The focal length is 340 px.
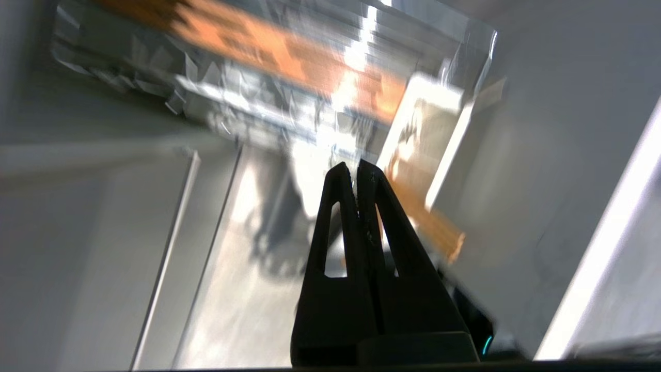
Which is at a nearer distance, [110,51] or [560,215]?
[560,215]

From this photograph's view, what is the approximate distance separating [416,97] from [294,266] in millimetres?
731

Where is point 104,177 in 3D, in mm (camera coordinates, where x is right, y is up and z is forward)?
(-208, 11, 313)

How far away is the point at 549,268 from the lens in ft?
0.724

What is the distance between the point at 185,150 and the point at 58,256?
0.269m

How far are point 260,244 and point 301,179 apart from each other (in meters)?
0.232

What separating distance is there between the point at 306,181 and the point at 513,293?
0.738m

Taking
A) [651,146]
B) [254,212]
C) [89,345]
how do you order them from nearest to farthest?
1. [651,146]
2. [89,345]
3. [254,212]

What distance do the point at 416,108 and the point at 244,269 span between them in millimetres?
775

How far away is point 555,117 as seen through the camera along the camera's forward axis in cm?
27.4

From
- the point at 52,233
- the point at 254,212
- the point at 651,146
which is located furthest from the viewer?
the point at 254,212

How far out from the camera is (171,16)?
375 millimetres

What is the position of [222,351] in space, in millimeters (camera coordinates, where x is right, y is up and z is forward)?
(-331, -512, 1057)

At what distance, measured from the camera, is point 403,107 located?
38.3cm

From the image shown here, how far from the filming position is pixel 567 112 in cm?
26.2

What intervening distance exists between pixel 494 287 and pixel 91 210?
35.2 centimetres

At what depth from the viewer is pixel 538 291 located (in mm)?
225

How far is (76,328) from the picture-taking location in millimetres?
328

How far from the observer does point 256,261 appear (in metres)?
1.000

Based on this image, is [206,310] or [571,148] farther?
[206,310]

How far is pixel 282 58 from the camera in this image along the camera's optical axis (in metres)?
0.388

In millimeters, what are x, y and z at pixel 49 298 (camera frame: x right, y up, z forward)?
(-229, -90, 276)
